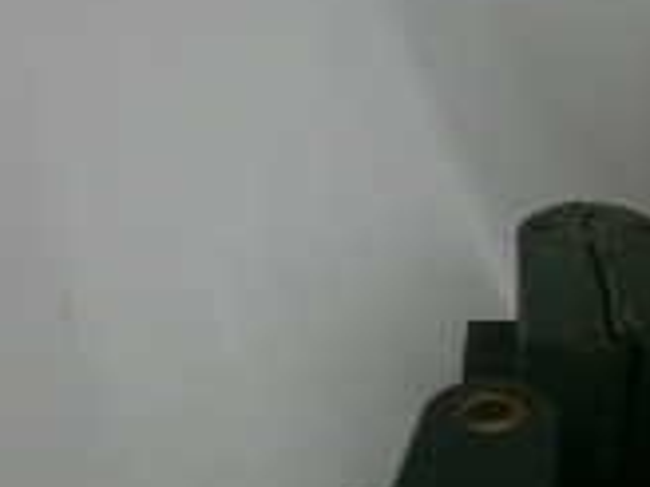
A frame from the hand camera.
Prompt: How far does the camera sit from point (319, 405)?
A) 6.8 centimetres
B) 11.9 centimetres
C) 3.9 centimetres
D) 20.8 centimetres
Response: B) 11.9 centimetres

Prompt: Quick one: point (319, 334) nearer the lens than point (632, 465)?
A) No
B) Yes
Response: A) No

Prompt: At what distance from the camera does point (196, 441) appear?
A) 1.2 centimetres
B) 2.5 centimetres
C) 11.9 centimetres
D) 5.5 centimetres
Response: C) 11.9 centimetres

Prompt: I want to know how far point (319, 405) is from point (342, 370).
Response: 0.6 centimetres

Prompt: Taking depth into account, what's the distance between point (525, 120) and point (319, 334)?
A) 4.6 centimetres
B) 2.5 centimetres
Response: A) 4.6 centimetres

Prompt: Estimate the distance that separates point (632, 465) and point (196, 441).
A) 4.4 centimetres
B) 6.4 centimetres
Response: B) 6.4 centimetres

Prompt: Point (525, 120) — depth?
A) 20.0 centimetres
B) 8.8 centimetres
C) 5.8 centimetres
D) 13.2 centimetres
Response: D) 13.2 centimetres

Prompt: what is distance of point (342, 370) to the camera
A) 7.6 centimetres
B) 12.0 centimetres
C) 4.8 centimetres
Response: B) 12.0 centimetres

